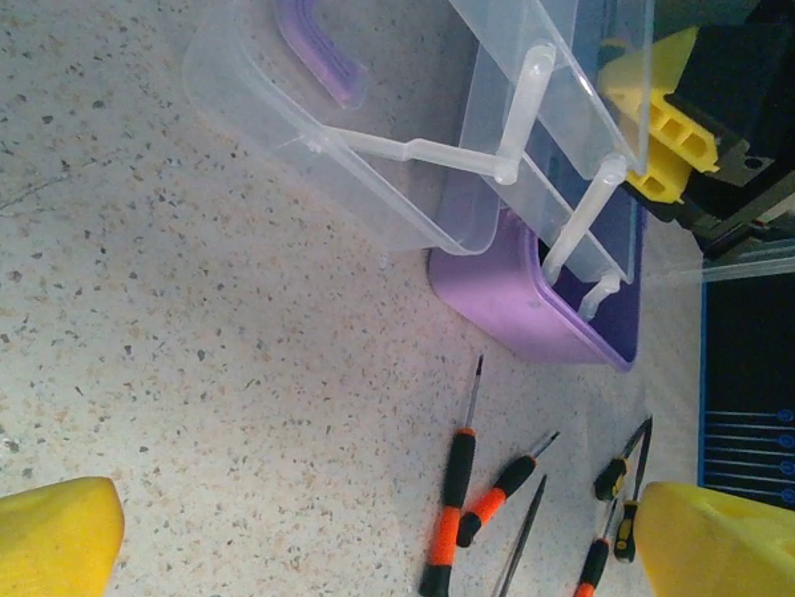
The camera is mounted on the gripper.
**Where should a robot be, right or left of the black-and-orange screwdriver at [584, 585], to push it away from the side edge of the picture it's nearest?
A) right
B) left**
A

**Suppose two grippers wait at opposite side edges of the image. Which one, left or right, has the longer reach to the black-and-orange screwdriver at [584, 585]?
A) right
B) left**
B

